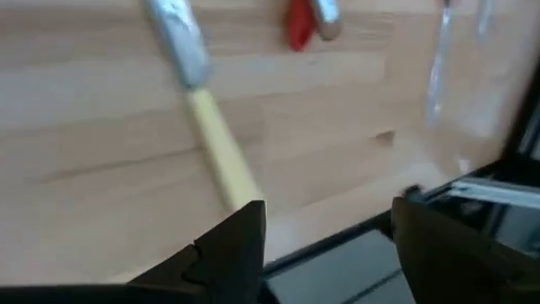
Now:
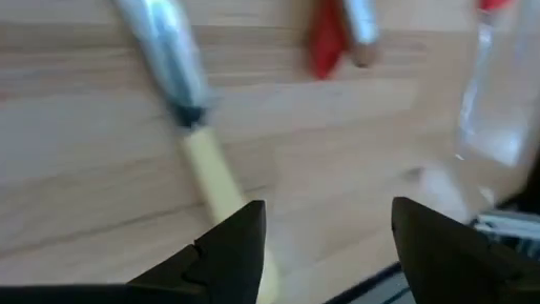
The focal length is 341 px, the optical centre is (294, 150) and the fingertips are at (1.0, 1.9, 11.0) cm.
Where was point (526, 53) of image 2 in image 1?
[491, 33]
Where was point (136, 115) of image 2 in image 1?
[152, 76]
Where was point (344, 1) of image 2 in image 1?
out of view
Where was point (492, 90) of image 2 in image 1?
[458, 66]
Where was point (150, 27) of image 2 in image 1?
[164, 10]
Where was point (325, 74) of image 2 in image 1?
[300, 47]
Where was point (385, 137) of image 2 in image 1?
[357, 103]
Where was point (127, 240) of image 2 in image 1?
[141, 174]
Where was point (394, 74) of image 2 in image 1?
[362, 48]
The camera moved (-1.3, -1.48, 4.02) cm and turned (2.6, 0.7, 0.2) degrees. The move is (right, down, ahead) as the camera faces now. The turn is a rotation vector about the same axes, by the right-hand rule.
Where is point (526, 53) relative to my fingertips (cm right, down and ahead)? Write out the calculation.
Match in image 1: (491, 33)
Lens distortion: small
Corrected for the turn = (491, 33) rotated by (-2.6, -0.7, -0.2) degrees = (482, 50)
Parallax in x = 482 − 526 = -44 px
Pixels from centre = 482 − 294 = 188 px
Depth = (focal length × move right − pixels from centre × move ahead) / parallax = (341 × (-1.3) − 188 × 4.02) / (-44) = (-443.3 − 755.76) / (-44) = -1199.06 / (-44) = 27.3 cm
Right of the camera ≈ 18.8 cm
Down from the camera ≈ -7.9 cm
Offset = (right, down, depth) − fingertips = (18.8, -7.9, 27.3) − (1.0, 1.9, 11.0) = (17.8, -9.8, 16.3) cm
Is that point where the fingertips would close? no
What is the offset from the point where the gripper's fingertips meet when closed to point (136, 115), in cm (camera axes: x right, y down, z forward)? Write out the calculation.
Match in image 1: (152, 76)
Lens distortion: small
Corrected for the turn = (152, 76) rotated by (-2.6, -0.7, -0.2) degrees = (148, 92)
Parallax in y = 92 − 115 = -23 px
Pixels from centre = 92 − 150 = -58 px
Depth = (focal length × move down − pixels from centre × move ahead) / parallax = (341 × (-1.48) − (-58) × 4.02) / (-23) = (-504.68 − (-233.16)) / (-23) = -271.52 / (-23) = 11.8 cm
Right of the camera = (x − centre x) × depth / focal length = (136 − 294) × 11.8 / 341 = -5.5 cm
Down from the camera = (y − centre y) × depth / focal length = (115 − 150) × 11.8 / 341 = -1.2 cm
Offset = (right, down, depth) − fingertips = (-5.5, -1.2, 11.8) − (1.0, 1.9, 11.0) = (-6.5, -3.1, 0.8) cm
Is that point where the fingertips would close? no
